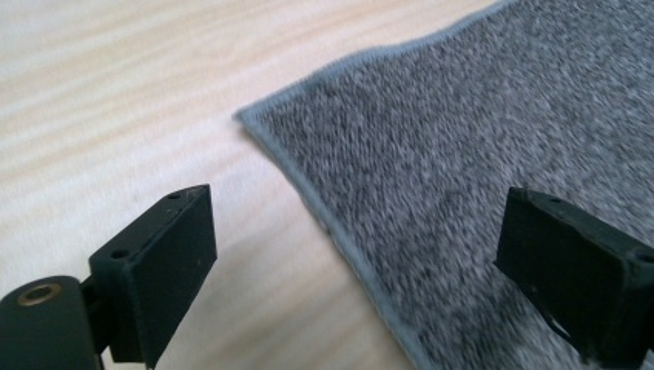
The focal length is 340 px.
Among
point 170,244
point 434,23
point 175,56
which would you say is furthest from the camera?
point 434,23

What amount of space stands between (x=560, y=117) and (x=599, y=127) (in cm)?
1.9

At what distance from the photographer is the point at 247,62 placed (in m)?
0.14

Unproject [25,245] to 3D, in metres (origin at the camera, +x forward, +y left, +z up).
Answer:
(0.108, 0.098, -0.020)

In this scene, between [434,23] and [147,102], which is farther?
[434,23]

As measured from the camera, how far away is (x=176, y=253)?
0.07 m

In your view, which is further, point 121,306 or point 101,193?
point 101,193

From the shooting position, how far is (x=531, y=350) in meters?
0.12

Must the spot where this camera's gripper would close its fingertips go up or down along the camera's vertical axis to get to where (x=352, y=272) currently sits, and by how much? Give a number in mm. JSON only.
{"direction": "down", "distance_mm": 23}

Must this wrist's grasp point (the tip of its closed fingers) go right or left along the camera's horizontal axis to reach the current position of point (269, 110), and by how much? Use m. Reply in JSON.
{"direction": "left", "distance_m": 0.033}

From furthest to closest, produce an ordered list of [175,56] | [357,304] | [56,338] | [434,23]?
1. [434,23]
2. [175,56]
3. [357,304]
4. [56,338]

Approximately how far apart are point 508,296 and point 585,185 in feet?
0.21

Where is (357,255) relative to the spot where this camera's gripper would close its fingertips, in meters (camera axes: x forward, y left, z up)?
(0.007, -0.001, -0.018)

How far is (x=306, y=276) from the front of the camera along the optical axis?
4.55 inches

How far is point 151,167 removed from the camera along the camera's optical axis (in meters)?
0.12

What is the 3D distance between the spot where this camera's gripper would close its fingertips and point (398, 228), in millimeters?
23

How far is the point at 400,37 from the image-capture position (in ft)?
0.53

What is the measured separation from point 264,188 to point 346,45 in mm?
79

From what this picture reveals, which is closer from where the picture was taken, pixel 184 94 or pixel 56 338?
pixel 56 338

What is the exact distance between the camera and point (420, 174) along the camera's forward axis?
5.31 inches

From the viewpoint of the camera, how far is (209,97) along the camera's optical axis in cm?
13.5

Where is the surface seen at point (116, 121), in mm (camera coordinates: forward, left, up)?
(127, 80, 25)

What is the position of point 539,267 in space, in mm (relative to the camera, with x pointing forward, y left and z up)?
(81, -52, -20)

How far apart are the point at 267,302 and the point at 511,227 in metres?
0.08

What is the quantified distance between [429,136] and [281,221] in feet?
0.23

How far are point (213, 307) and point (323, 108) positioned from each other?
0.282 ft

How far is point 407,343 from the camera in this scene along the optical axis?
0.367 feet
